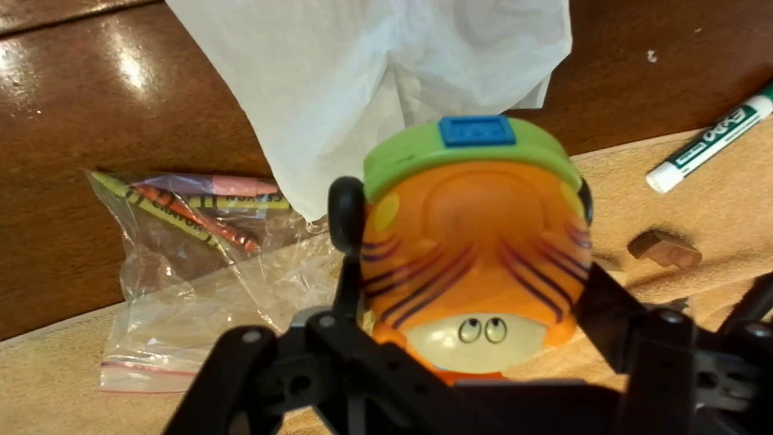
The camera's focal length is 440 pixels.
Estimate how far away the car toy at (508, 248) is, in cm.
13.4
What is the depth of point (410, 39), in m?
0.217
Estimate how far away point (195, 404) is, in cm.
8.8
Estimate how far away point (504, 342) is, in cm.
13.3
